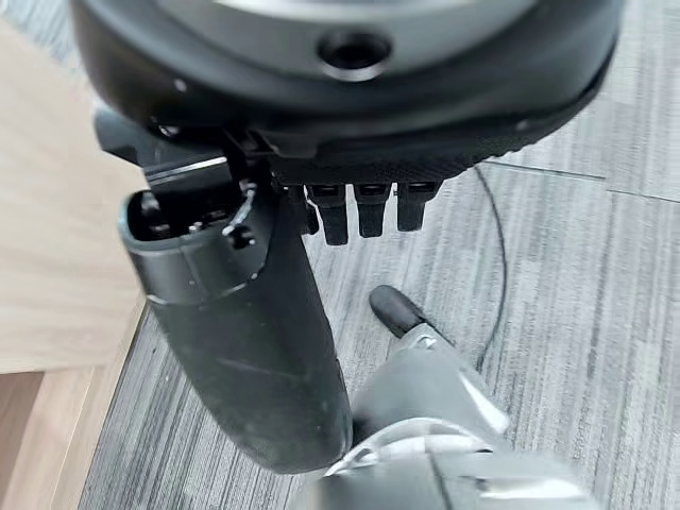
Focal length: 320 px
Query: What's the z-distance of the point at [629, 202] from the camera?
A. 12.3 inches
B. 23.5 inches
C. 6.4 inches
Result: B.
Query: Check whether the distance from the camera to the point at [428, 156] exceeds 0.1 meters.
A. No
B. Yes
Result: A.
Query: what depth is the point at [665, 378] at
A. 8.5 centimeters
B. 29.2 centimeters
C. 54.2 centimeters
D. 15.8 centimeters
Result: C.
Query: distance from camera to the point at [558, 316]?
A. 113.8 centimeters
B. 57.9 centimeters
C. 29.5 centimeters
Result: B.
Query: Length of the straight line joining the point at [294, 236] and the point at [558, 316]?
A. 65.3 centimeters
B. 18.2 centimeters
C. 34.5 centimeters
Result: A.
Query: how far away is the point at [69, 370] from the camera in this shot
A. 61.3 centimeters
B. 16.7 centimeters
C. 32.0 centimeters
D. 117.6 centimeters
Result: A.
